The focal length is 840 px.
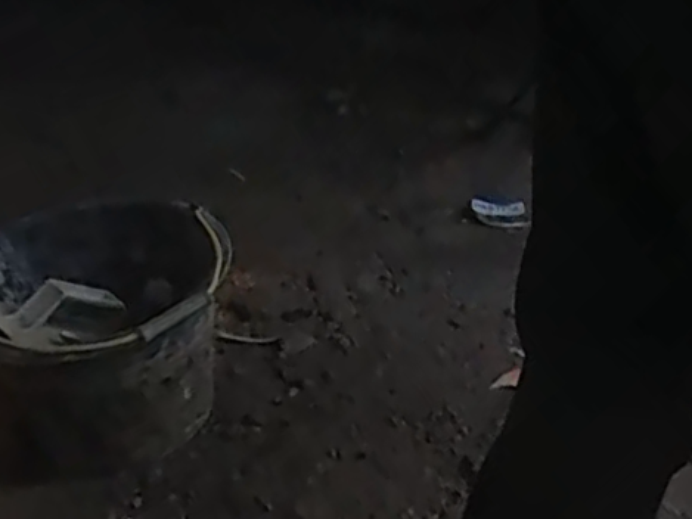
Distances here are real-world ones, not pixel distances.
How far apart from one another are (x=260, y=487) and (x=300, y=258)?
0.44 meters

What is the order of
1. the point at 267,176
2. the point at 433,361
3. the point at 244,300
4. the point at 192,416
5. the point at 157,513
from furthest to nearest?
the point at 267,176 > the point at 244,300 > the point at 433,361 > the point at 192,416 > the point at 157,513

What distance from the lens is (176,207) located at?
944 mm

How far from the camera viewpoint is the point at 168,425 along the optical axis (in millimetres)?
870

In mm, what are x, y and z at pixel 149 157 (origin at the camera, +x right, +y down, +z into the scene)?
(-408, -214, 1760)

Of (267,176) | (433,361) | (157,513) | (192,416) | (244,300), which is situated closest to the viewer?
(157,513)

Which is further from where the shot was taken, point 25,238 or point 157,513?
point 25,238

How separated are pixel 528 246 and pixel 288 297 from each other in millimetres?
354

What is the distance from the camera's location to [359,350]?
1011 millimetres

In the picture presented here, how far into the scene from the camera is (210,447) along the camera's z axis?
883 millimetres

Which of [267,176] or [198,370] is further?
[267,176]

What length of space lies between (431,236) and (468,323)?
0.22 m

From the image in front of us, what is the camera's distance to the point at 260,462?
0.85 meters

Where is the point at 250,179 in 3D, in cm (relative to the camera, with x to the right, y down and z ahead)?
(-17.3, -14.5, 152.2)

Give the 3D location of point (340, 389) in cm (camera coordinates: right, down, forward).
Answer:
(-0.7, 14.7, 94.8)

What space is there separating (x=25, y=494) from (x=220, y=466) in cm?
19.2

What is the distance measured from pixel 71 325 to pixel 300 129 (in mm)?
846

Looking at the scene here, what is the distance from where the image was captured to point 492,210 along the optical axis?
1.30 meters

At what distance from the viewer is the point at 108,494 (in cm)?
84.1

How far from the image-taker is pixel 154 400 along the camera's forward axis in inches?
32.26

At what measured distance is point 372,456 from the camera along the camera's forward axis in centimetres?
85.1

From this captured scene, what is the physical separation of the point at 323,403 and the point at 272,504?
6.11 inches

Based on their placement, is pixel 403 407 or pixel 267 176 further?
pixel 267 176
